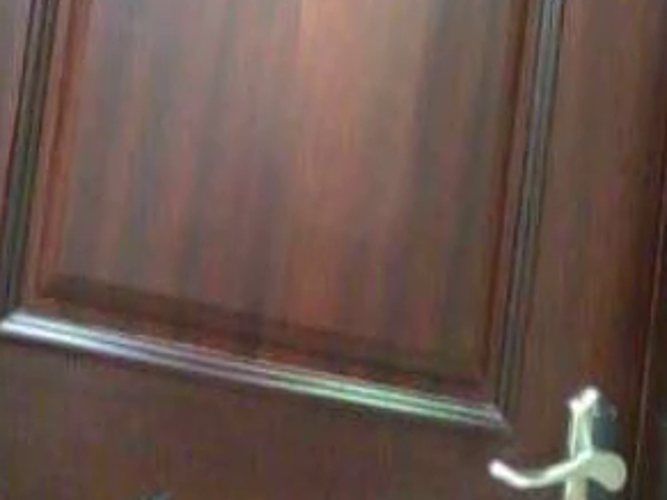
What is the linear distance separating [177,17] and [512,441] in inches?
15.24

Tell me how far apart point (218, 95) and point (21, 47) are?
15.9 centimetres

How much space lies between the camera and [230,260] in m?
0.615

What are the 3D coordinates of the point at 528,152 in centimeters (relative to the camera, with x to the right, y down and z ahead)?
(16.7, -6.3, 65.7)

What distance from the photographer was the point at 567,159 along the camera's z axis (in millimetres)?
661

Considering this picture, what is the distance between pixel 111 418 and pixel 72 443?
3.4 cm

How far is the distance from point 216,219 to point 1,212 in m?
0.170

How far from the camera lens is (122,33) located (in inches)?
23.95

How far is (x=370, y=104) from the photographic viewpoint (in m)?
0.638

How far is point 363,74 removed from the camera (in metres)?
0.639

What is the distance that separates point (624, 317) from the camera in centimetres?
66.3

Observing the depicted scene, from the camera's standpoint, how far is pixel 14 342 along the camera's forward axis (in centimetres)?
58.3

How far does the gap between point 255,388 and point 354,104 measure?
196mm

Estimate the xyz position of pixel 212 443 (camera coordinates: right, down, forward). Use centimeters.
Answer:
(-10.0, 11.8, 60.3)

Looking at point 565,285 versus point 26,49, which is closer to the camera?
point 26,49

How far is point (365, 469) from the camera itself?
621 millimetres

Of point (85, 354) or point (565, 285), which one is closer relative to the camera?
point (85, 354)

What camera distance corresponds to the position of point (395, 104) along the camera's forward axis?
0.642m

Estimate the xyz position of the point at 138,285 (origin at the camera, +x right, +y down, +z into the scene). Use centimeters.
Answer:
(-15.9, 2.2, 60.2)

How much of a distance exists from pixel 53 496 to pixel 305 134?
0.299 m
